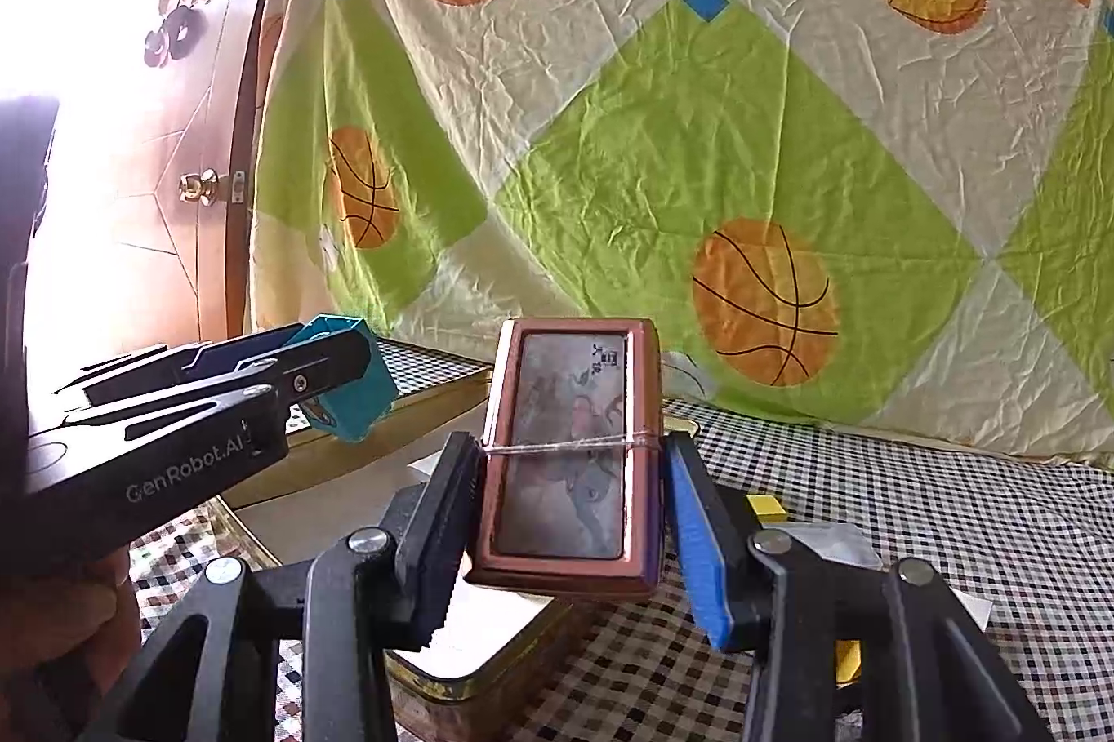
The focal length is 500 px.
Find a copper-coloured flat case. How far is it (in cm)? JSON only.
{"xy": [571, 455], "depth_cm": 11.0}
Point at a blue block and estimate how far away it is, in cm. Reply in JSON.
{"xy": [353, 394], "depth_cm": 17.6}
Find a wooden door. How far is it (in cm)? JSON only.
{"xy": [177, 145], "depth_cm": 73.5}
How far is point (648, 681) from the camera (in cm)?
17.6
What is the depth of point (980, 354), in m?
0.38
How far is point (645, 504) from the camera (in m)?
0.10
